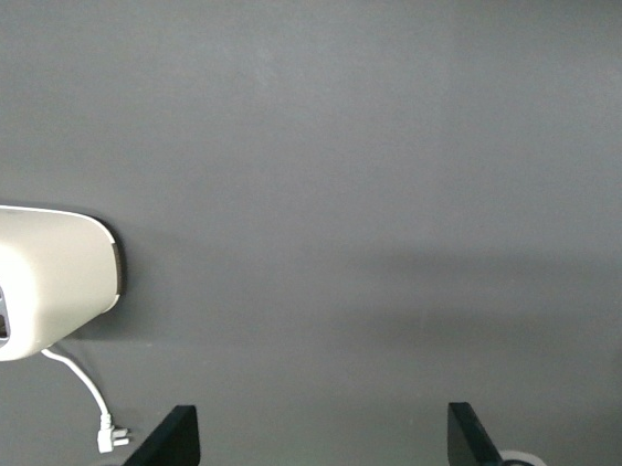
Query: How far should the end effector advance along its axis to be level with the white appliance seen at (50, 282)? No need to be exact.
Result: About 0.26 meters.
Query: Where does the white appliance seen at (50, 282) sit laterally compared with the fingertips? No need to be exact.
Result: 0.29 meters to the left.
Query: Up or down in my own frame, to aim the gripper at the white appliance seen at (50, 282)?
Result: Up.
